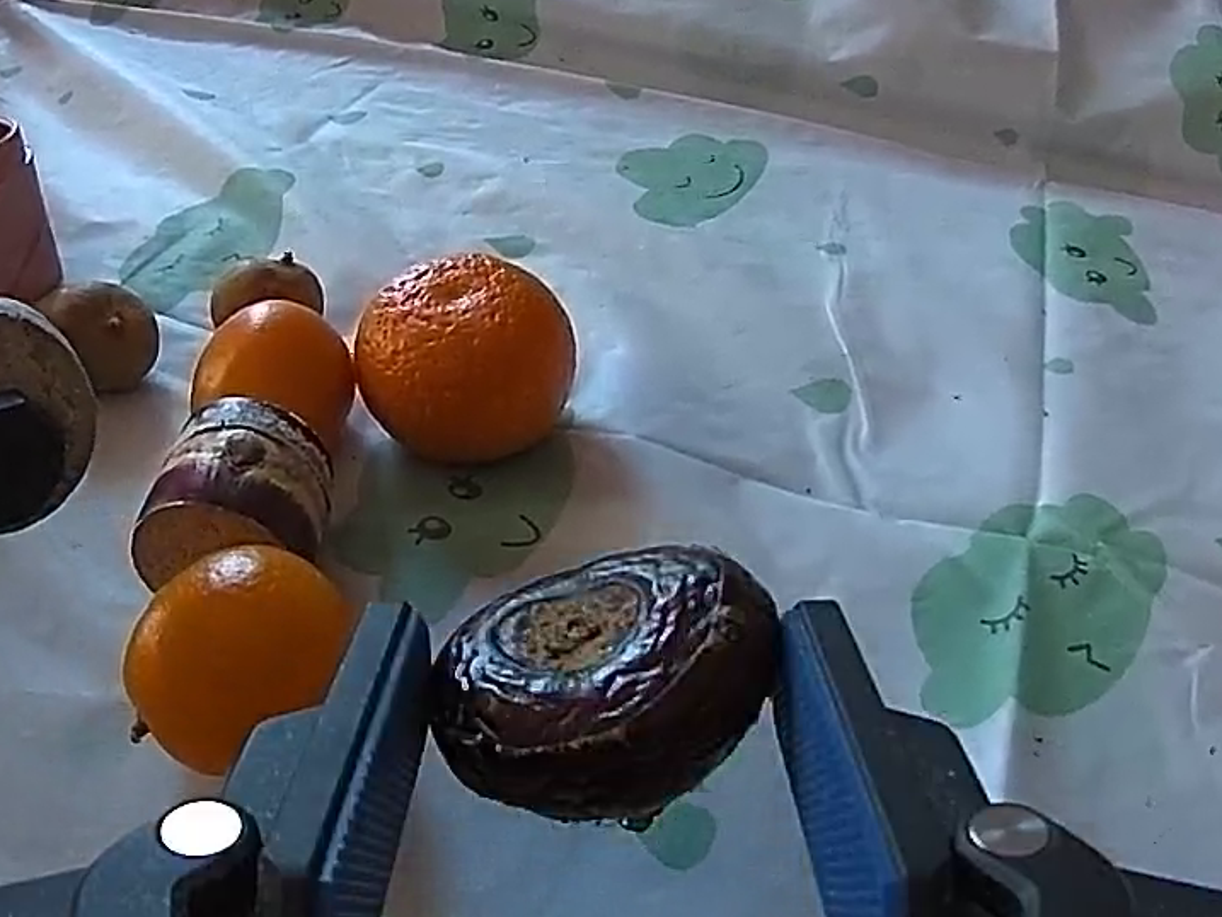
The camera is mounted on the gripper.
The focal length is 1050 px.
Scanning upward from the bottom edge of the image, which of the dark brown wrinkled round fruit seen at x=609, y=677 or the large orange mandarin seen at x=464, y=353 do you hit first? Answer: The dark brown wrinkled round fruit
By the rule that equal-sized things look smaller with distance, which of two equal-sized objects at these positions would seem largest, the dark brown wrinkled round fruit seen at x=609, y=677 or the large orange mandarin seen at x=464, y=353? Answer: The dark brown wrinkled round fruit
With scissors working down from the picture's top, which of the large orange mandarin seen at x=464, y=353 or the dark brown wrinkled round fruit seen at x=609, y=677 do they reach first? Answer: The large orange mandarin
